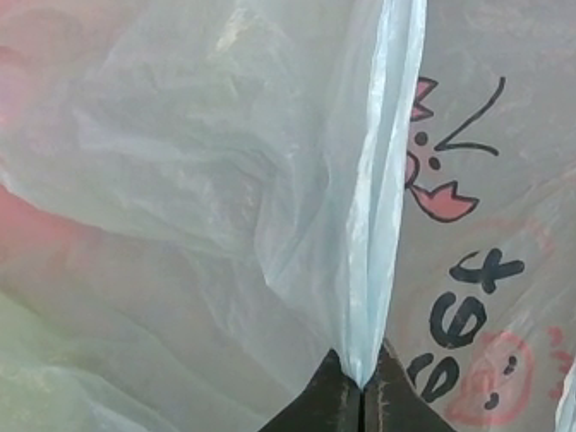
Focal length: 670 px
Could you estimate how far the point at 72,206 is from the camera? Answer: about 0.257 m
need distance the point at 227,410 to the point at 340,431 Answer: about 0.176 m
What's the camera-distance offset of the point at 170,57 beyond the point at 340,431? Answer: about 0.156 m
